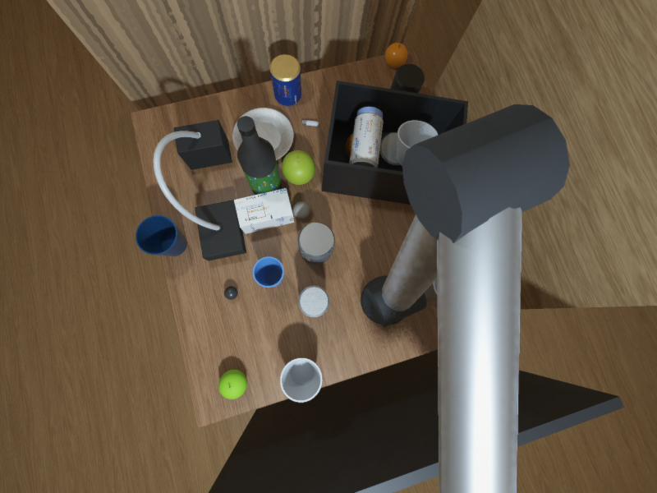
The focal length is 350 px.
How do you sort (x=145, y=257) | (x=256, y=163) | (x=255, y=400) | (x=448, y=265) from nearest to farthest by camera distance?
(x=448, y=265)
(x=256, y=163)
(x=255, y=400)
(x=145, y=257)

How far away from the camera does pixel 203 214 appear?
2.696ft

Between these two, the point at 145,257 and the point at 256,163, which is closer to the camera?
the point at 256,163

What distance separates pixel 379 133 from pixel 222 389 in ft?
2.177

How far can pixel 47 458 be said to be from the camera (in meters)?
1.547

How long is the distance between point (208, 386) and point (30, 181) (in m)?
1.733

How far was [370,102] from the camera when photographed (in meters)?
0.820

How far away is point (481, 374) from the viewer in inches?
11.26

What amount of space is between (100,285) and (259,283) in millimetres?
1372

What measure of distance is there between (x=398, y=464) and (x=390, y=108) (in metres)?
0.758

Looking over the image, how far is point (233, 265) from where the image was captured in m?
0.851

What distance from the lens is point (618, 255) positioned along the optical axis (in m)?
0.732

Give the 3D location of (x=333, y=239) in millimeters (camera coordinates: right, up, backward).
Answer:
(12, 16, -770)

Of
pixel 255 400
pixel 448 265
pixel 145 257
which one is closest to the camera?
pixel 448 265

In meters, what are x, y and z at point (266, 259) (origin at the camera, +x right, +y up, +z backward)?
(-0.136, -0.028, -0.762)

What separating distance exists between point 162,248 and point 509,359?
79.2 cm

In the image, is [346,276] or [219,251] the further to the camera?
[346,276]

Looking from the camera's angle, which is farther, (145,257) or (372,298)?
(145,257)

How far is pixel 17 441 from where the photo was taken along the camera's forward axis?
5.097 feet

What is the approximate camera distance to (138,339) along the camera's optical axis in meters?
1.663

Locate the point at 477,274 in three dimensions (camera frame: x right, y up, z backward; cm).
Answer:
(11.9, -2.2, -27.8)

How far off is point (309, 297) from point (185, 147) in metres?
0.449

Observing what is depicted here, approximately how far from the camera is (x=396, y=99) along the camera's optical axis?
795mm
